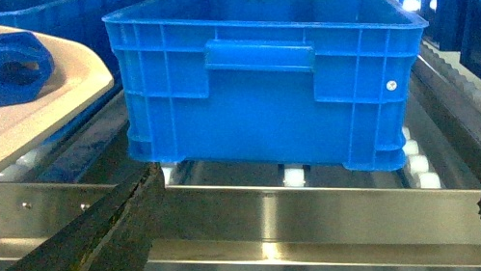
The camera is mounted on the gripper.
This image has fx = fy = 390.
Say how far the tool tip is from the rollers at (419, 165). 35.7 cm.
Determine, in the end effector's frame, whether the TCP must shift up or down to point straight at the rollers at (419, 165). Down.
